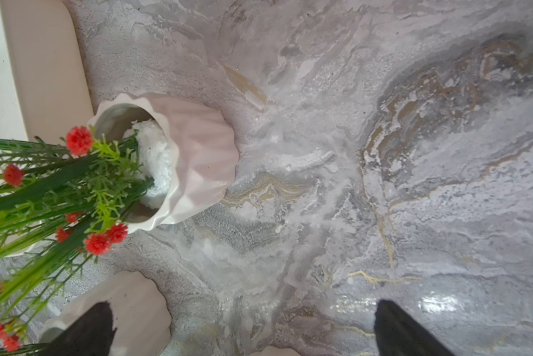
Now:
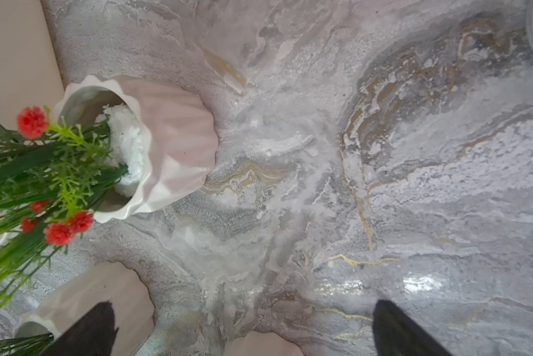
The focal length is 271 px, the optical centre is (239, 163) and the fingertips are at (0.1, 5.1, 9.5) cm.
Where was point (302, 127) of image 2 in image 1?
[322, 143]
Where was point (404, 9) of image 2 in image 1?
[425, 30]
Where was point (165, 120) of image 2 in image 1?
[191, 136]
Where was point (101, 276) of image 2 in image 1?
[121, 285]
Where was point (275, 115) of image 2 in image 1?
[295, 132]
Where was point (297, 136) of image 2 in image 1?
[317, 151]
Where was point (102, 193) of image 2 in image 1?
[129, 204]
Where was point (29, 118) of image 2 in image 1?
[77, 137]
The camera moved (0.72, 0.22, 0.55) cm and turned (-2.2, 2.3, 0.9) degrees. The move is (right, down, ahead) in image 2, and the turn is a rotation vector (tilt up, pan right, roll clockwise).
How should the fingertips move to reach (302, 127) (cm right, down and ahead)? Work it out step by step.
In image 1: (322, 143)
Lens distortion: small
Corrected for the turn = (322, 143) rotated by (2.2, -2.3, -0.9) degrees = (310, 132)
Disparity in x = 310 - 302 = 8 px, too small to triangulate
Estimated depth ≈ 19.9 cm
Right of the camera = (x - centre x) × depth / focal length = (302 - 239) × 19.9 / 271 = 4.6 cm
Down from the camera = (y - centre y) × depth / focal length = (127 - 163) × 19.9 / 271 = -2.6 cm
From the fingertips = (right, down, depth) - fingertips = (4.6, -2.6, 19.9) - (0.1, 5.1, 9.5) = (4.5, -7.7, 10.4) cm
Between the fingers? no
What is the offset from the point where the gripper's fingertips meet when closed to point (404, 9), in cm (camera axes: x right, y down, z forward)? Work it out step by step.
In image 1: (425, 30)
Lens distortion: small
Corrected for the turn = (425, 30) rotated by (2.2, -2.3, -0.9) degrees = (411, 18)
Disparity in y = 18 - 9 = 9 px, too small to triangulate
Estimated depth ≈ 16.8 cm
Right of the camera ≈ 10.2 cm
Down from the camera ≈ -8.9 cm
From the fingertips = (right, down, depth) - fingertips = (10.2, -8.9, 16.8) - (0.1, 5.1, 9.5) = (10.1, -14.0, 7.3) cm
Between the fingers? no
